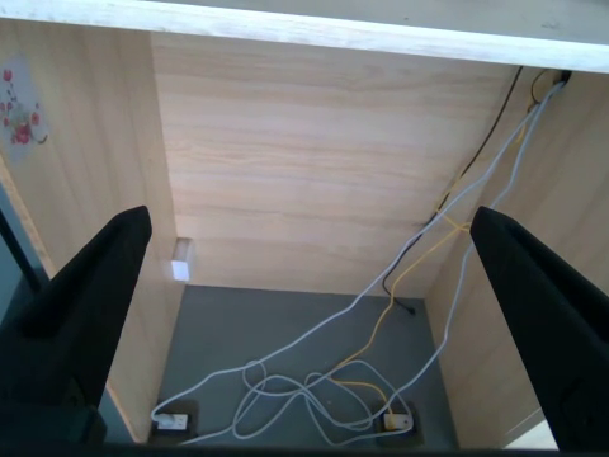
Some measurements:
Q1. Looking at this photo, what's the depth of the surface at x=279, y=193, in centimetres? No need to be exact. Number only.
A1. 101

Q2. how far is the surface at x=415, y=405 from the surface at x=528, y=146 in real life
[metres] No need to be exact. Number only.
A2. 0.68

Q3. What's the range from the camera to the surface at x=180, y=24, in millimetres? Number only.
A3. 250

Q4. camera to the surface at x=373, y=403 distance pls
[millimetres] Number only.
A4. 1094

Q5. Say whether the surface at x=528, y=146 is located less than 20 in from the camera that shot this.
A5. No.

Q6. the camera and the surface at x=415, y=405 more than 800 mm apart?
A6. Yes.

